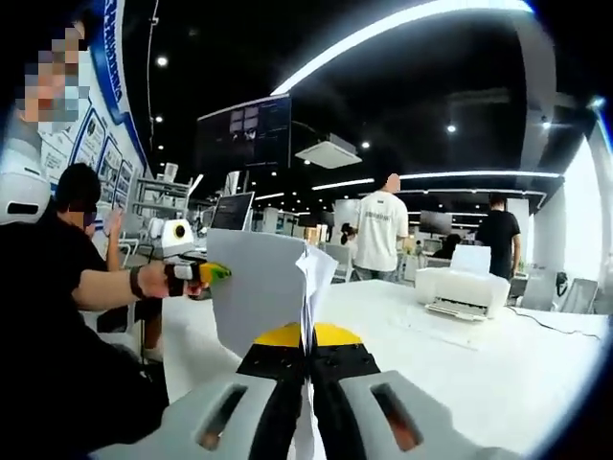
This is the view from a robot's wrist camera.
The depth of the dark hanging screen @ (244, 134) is 83.0cm.
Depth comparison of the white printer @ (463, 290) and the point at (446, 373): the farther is the white printer @ (463, 290).
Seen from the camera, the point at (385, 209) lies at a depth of 165.6cm.
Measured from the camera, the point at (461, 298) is 59.9cm away.
